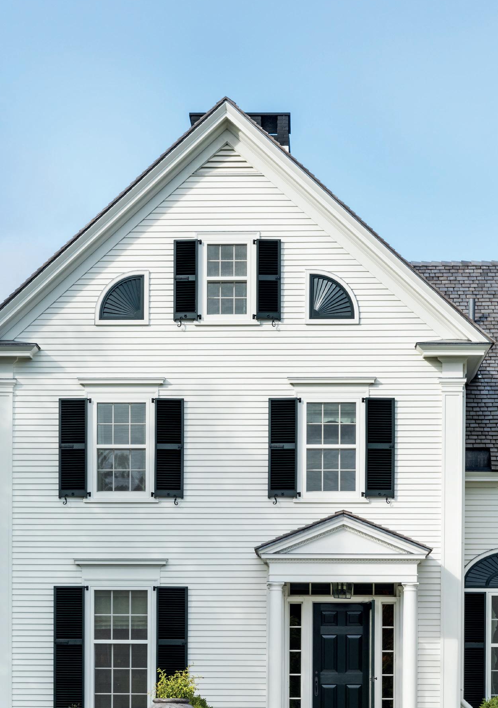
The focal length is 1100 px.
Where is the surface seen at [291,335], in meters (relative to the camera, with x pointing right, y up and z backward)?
(0.74, 0.31, -18.95)

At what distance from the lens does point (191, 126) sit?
19.5 m

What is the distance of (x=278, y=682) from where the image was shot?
1779 cm

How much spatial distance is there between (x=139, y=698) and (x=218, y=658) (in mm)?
1478

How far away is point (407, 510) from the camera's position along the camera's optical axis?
61.1 ft

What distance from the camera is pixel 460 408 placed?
18.7 m

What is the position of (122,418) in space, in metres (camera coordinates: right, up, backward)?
(-2.18, -1.11, -18.77)

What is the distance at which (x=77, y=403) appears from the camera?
1872cm

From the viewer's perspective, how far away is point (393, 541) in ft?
58.8

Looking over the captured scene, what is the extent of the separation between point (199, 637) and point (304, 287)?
20.4 ft

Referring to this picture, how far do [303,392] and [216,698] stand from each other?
5333mm

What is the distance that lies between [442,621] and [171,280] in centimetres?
740

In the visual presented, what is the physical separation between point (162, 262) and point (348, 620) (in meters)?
6.96

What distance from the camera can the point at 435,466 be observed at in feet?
61.3

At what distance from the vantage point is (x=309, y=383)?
18.8 metres

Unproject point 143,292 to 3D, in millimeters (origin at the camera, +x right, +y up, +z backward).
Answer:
(-1836, 1070, -19050)

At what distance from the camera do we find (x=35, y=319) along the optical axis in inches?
750

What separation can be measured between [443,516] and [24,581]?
7.20 m
